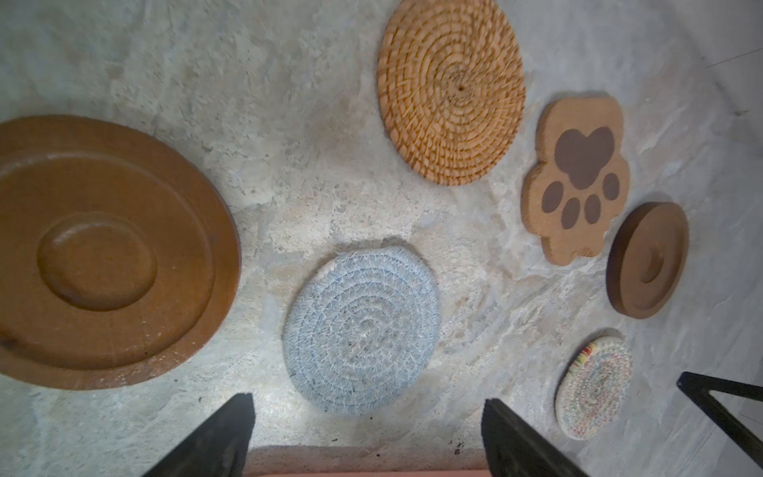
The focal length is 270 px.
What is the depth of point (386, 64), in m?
0.15
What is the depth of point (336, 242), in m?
0.16
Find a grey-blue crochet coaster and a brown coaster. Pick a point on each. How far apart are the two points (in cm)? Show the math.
Grey-blue crochet coaster: at (361, 332), depth ≈ 16.8 cm
Brown coaster: at (120, 260), depth ≈ 12.0 cm
Gap across the image ≈ 11.5 cm
Depth gap = 16.8 - 12.0 = 4.8 cm
Distance = √(gap across the image² + depth gap²) = √(11.5² + 4.8²) = 12.5 cm
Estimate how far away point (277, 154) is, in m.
0.14
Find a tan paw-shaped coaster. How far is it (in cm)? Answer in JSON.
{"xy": [576, 187], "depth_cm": 21.3}
